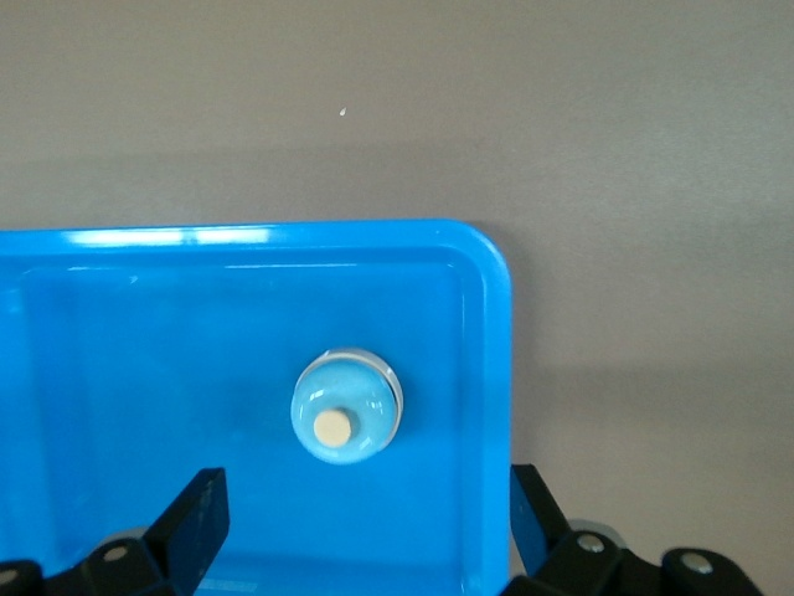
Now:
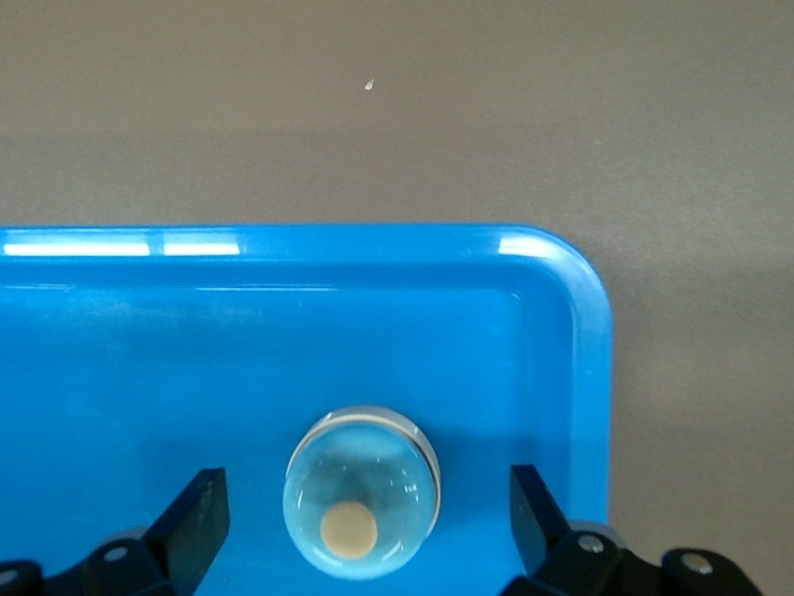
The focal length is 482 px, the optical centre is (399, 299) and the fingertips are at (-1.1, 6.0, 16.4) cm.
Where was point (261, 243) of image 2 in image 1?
[269, 236]
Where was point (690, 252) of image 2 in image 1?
[583, 232]
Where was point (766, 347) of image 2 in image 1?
[638, 300]
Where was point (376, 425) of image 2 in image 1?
[354, 361]
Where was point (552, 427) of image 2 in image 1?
[473, 366]
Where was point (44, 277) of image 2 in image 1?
[116, 261]
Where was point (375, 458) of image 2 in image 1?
[352, 383]
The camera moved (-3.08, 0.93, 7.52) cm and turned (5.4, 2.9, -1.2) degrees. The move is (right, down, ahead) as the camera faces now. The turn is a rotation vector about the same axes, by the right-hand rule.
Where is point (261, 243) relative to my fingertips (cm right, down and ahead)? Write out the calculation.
Same point in image 1: (269, 236)
Lens distortion: small
With the camera's turn undone = (269, 236) rotated by (-5.4, -2.9, 1.2) degrees = (245, 278)
Parallax in y = 278 − 243 = 35 px
Pixels from centre = 278 − 299 = -21 px
Depth = (focal length × move down − pixels from centre × move ahead) / parallax = (482 × 0.93 − (-21) × 7.52) / 35 = (448.26 − (-157.92)) / 35 = 606.18 / 35 = 17.3 cm
Right of the camera = (x − centre x) × depth / focal length = (261 − 399) × 17.3 / 482 = -5.0 cm
Down from the camera = (y − centre y) × depth / focal length = (243 − 299) × 17.3 / 482 = -2.0 cm
From the fingertips = (right, down, depth) − fingertips = (-5.0, -2.0, 17.3) − (-1.1, 6.0, 16.4) = (-3.9, -8.0, 0.9) cm
Would the fingertips close on that exact spot? no
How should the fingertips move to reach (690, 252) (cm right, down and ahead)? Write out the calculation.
Same point in image 1: (583, 232)
Lens distortion: small
With the camera's turn undone = (583, 232) rotated by (-5.4, -2.9, 1.2) degrees = (555, 282)
Parallax in x = 555 − 690 = -135 px
Pixels from centre = 555 − 399 = 156 px
Depth = (focal length × move right − pixels from centre × move ahead) / parallax = (482 × (-3.08) − 156 × 7.52) / (-135) = (-1484.56 − 1173.12) / (-135) = -2657.68 / (-135) = 19.7 cm
Right of the camera ≈ 12.1 cm
Down from the camera ≈ -1.9 cm
From the fingertips = (right, down, depth) − fingertips = (12.1, -1.9, 19.7) − (-1.1, 6.0, 16.4) = (13.2, -7.9, 3.3) cm
Would the fingertips close on that exact spot? no
